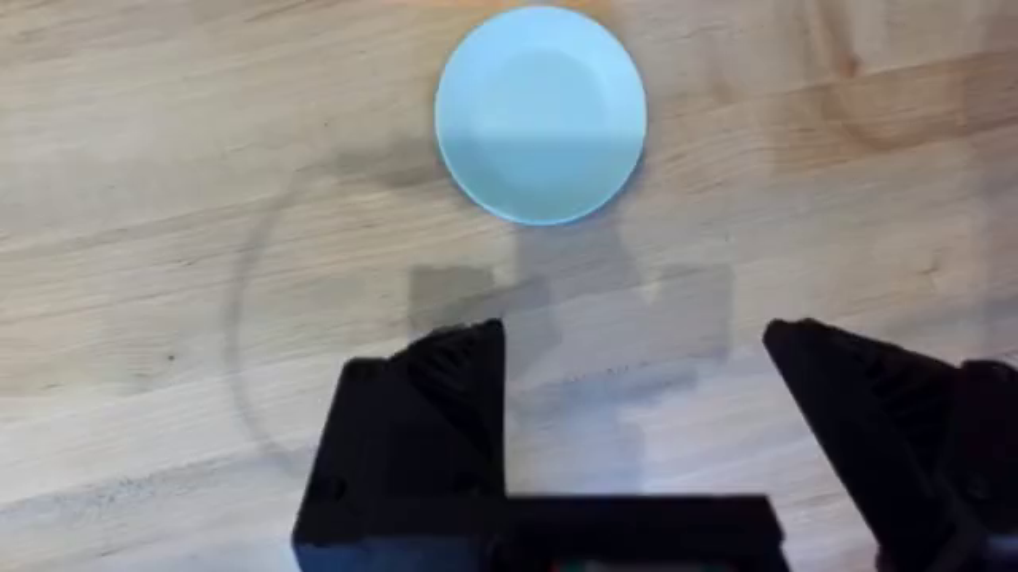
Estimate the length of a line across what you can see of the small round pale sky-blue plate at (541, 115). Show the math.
True span ≈ 11.5 cm
Opposite edges: (433, 115), (646, 115)
Apparent span = 646 - 433 = 213 px
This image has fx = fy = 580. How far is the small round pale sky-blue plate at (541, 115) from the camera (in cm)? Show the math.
Depth = focal length · true span / apparent span = 580 · 11.5 / 213 = 31.3 cm
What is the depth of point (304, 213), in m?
0.320
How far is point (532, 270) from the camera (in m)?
0.332
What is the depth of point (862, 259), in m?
0.344
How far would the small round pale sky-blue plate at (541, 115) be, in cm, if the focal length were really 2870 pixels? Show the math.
Depth = focal length · true span / apparent span = 2870 · 11.5 / 213 = 155.0 cm
